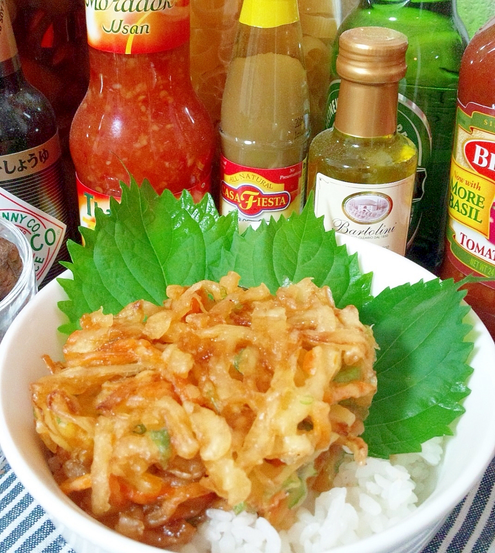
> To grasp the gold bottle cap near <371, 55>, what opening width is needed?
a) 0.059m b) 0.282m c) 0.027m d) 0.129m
c)
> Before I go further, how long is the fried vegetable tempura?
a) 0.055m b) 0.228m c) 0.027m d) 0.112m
d)
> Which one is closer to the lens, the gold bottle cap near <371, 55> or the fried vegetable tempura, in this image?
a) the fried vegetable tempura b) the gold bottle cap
a)
